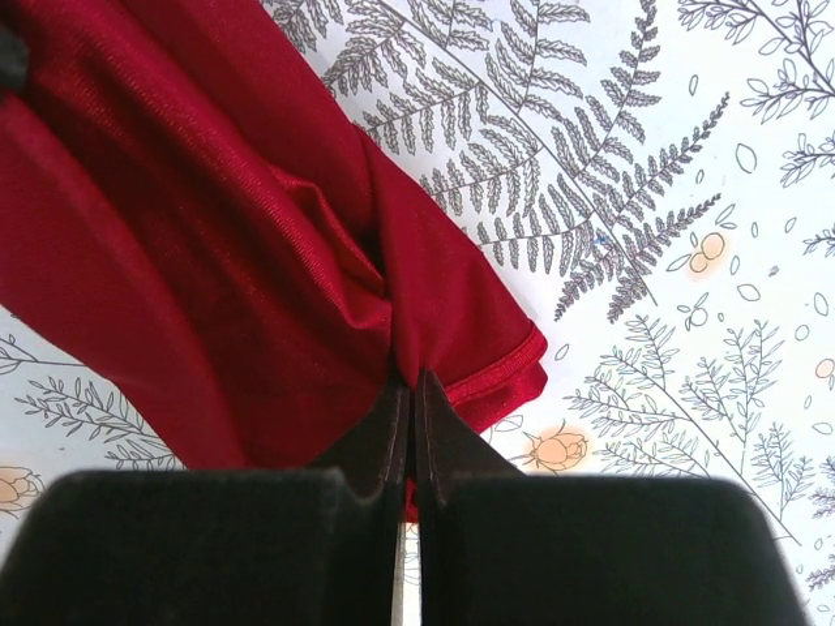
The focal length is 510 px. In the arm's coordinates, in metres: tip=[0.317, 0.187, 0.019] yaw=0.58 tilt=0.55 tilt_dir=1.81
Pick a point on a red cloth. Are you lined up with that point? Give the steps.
Red cloth: pixel (215, 241)
Where the gripper would land: (408, 373)
Offset right in the picture ≈ -0.048 m
Offset up in the picture ≈ 0.045 m
Picture right, in the arm's axes = (cos(yaw), sin(yaw)) = (cos(0.58), sin(0.58)) = (0.836, 0.548)
Picture up, in the arm's axes = (-sin(yaw), cos(yaw)) = (-0.548, 0.836)
Move = offset right × picture right + offset up × picture up = -0.048 × (0.836, 0.548) + 0.045 × (-0.548, 0.836) = (-0.065, 0.011) m
Goal = tip + move = (0.317, 0.187) + (-0.065, 0.011) = (0.252, 0.198) m
Length of the move = √((-0.065)² + 0.011²) = 0.066 m
Lined up (within 0.02 m)? 0.066 ≥ 0.02, so no
